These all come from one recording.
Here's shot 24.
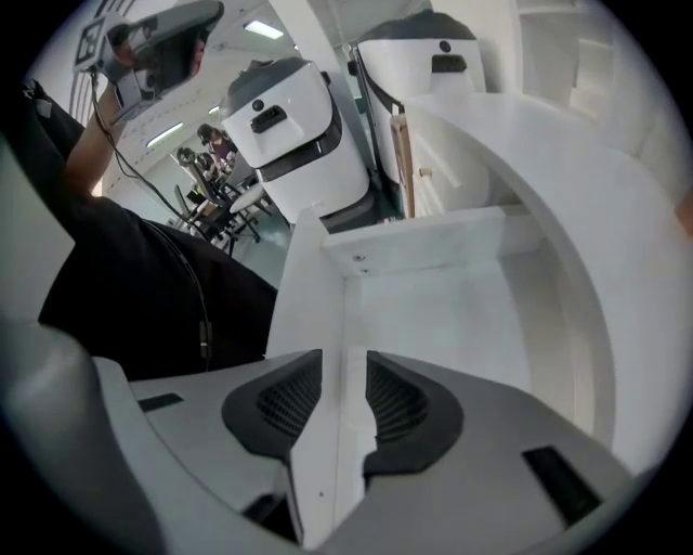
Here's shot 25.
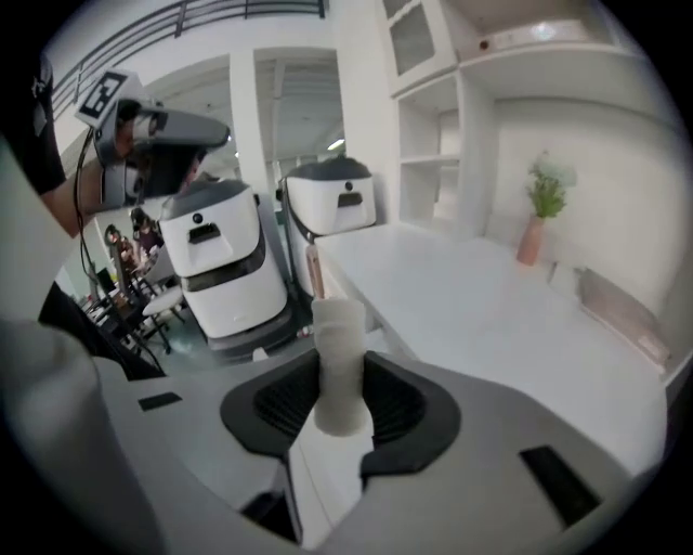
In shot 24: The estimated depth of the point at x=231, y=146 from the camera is one hundred fifty-nine centimetres.
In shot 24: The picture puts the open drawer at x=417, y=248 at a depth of seventeen centimetres.
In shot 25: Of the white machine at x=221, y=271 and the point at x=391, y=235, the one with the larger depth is the white machine at x=221, y=271.
